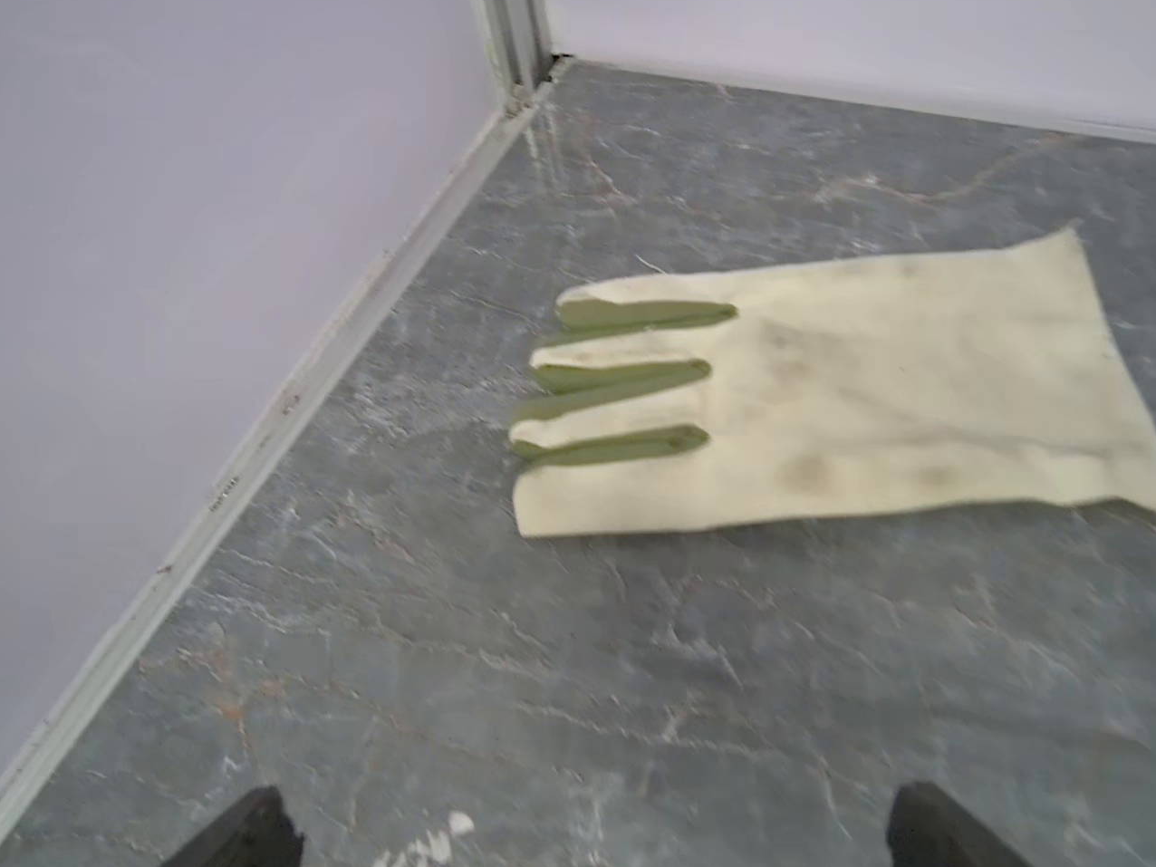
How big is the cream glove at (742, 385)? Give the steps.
Real size ≈ 24.8 cm
Opposite edges: (533, 394), (1128, 370)
Apparent size = √((1128 - 533)² + (394 - 370)²) = 595 px
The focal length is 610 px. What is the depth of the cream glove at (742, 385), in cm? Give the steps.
Distance from the camera = focal length · real size / apparent size = 610 · 24.8 / 595 = 25.4 cm
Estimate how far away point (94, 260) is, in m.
0.267
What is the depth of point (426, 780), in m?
0.219
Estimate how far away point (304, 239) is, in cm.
35.3
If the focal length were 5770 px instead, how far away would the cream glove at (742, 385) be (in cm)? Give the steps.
Distance from the camera = focal length · real size / apparent size = 5770 · 24.8 / 595 = 240.5 cm
